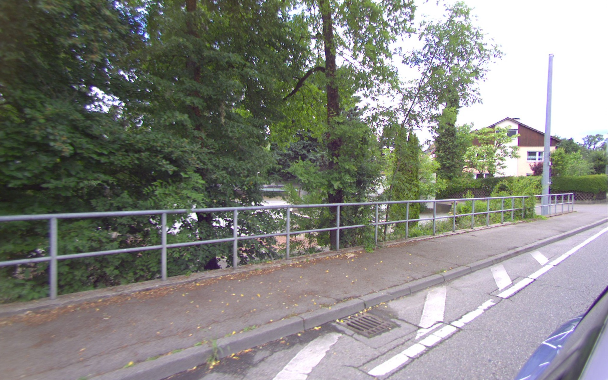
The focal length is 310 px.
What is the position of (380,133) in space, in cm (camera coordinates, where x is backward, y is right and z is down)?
(-719, 184, -116)

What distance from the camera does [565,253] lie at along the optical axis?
725cm

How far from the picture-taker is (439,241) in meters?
7.90

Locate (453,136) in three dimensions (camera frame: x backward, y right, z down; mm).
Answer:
(-30643, 14992, -4662)

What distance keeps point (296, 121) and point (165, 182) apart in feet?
21.4

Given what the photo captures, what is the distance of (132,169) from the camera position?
466cm

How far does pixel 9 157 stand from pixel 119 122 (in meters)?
1.35

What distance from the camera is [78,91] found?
16.1ft

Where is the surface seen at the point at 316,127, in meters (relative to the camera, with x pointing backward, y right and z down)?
(-11.16, 0.59, -2.02)

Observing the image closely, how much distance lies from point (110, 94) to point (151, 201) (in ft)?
5.77

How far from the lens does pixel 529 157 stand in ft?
122

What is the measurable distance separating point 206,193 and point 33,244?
2381 mm

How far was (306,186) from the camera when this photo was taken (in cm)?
673

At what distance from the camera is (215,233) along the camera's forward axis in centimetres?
568

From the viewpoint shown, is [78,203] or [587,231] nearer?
[78,203]

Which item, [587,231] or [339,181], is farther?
[587,231]

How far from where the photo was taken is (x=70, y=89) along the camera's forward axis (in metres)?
4.80

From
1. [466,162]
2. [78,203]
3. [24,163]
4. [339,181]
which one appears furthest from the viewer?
[466,162]

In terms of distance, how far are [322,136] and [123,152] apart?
4.54 metres

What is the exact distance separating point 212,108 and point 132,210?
273 centimetres

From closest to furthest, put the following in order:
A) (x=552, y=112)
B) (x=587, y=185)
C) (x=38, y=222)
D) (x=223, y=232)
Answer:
(x=38, y=222)
(x=223, y=232)
(x=552, y=112)
(x=587, y=185)

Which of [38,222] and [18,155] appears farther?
[38,222]

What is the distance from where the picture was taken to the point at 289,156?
2837 cm
